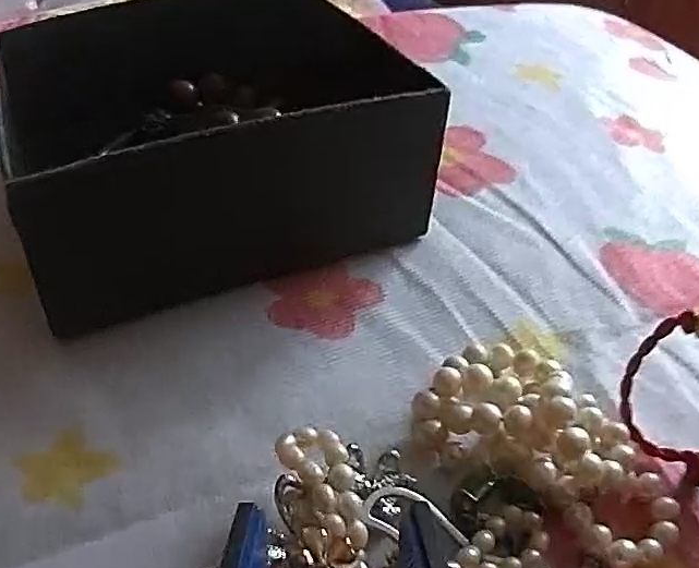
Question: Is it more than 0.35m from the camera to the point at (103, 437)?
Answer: No.

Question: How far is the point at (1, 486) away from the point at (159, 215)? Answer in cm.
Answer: 8.2cm.

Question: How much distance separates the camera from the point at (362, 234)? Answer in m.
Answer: 0.215m.

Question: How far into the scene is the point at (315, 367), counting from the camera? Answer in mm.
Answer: 184mm.

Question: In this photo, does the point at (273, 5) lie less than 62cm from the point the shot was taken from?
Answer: Yes.

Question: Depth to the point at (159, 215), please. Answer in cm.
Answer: 17.3cm.

